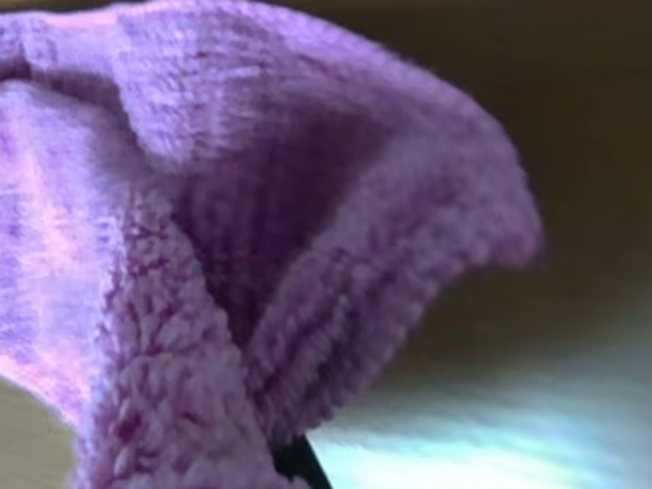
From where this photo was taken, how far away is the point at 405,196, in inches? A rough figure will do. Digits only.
5
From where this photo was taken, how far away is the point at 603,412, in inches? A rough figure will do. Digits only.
5
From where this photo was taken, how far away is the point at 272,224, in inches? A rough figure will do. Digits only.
5
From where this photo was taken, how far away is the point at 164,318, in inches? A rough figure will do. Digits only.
4
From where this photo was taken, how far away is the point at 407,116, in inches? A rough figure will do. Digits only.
5
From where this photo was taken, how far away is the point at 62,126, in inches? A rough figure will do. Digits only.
6
